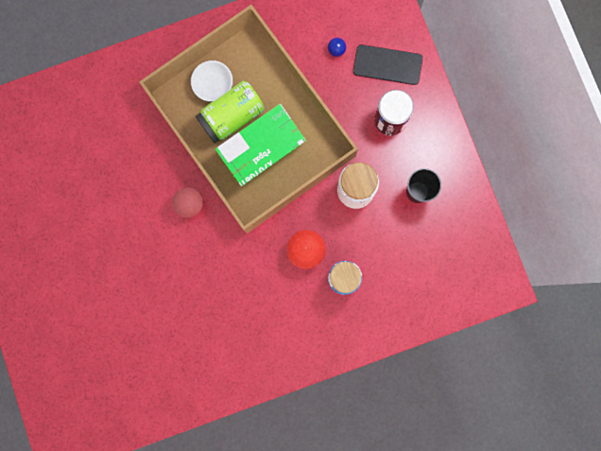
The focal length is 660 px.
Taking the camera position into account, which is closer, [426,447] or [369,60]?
[369,60]

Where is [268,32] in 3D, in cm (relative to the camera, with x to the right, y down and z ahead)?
(-6.9, -42.3, 145.0)

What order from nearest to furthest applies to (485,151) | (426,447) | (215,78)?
(215,78) → (485,151) → (426,447)

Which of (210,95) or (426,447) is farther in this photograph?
(426,447)

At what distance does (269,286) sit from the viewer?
146.4 cm

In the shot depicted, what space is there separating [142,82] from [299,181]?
0.405 m

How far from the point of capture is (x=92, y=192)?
1.497 metres

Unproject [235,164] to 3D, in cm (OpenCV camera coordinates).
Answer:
(-13.9, -13.2, 141.6)

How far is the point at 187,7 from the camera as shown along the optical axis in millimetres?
2440

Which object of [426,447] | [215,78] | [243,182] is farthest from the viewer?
[426,447]

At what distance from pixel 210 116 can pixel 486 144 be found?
2.820 feet

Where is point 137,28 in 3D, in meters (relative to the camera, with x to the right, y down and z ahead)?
(-0.600, -0.724, 2.435)

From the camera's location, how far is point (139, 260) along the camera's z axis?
4.848ft

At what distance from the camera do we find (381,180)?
4.868 feet

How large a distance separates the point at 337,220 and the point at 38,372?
2.431ft

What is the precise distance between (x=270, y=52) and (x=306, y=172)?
0.292 m

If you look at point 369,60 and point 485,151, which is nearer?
point 369,60

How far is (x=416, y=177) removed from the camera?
1.435m

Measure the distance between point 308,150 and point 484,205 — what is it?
41.1 cm

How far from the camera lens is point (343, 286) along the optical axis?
1365 millimetres

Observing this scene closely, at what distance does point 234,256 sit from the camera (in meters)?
1.473

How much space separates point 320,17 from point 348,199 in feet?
1.494

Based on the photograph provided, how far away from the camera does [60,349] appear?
1.461 meters
